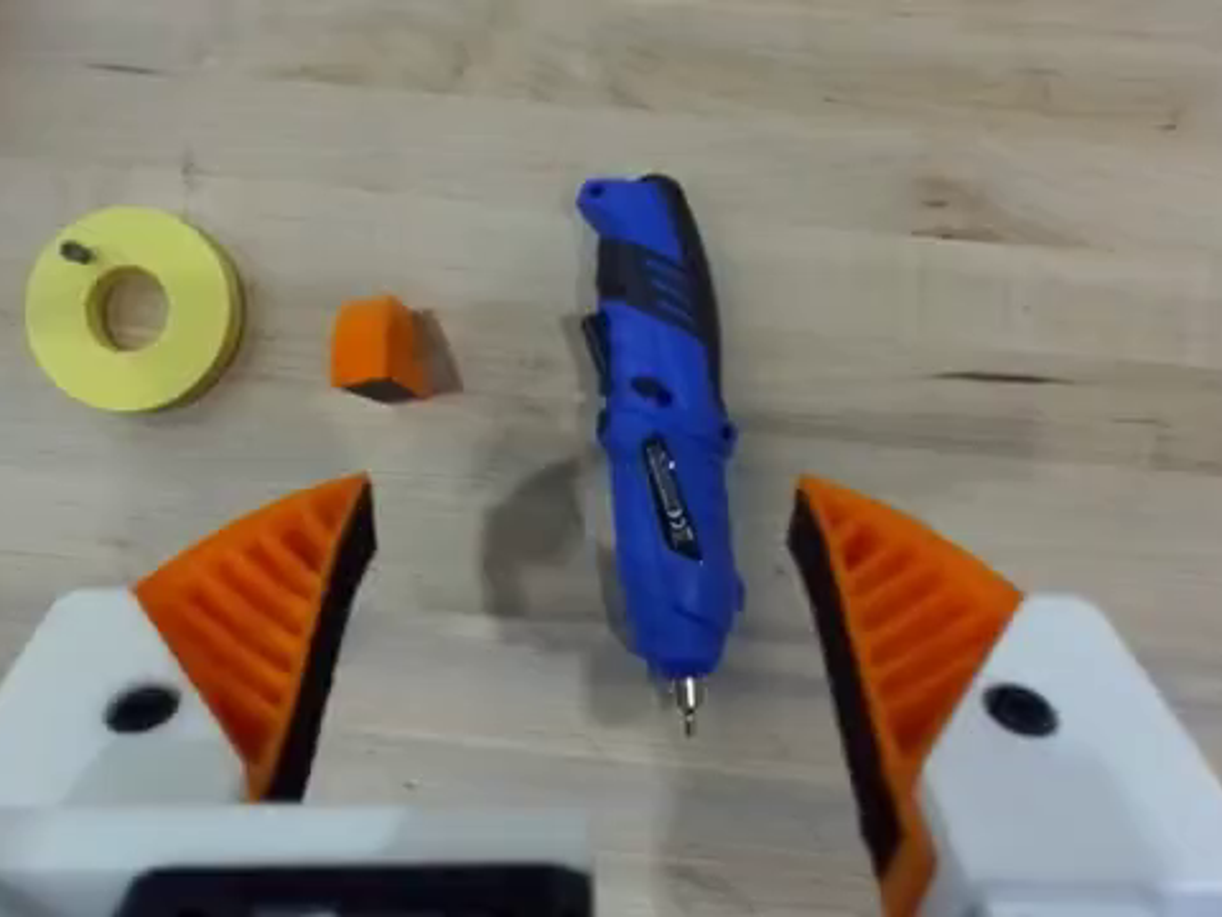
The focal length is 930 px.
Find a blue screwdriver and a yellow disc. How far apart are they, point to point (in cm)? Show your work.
Blue screwdriver: at (665, 434), depth ≈ 37.0 cm
Yellow disc: at (123, 240), depth ≈ 40.4 cm
Gap in the image plane ≈ 24.6 cm
Depth gap = 40.4 - 37.0 = 3.4 cm
Distance = √(gap in the image plane² + depth gap²) = √(24.6² + 3.4²) = 24.8 cm
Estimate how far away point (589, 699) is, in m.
0.41
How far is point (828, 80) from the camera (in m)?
0.41
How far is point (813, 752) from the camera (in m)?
0.41
